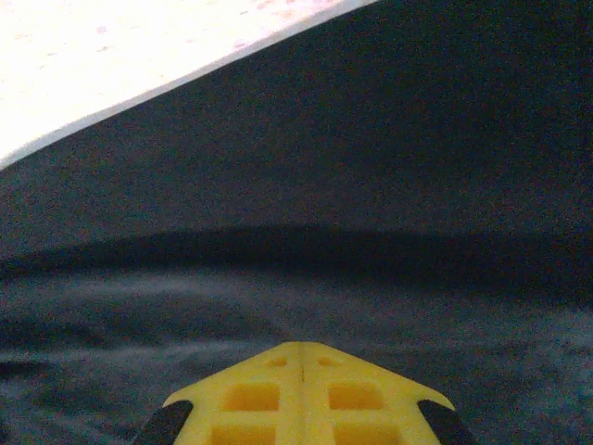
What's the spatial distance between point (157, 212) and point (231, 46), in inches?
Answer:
They're about 3.4in apart.
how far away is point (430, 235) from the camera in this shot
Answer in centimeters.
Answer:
Roughly 13.8cm from the viewpoint.
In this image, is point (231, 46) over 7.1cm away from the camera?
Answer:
yes
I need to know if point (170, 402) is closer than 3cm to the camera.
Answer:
no
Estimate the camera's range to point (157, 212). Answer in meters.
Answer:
0.183m from the camera.
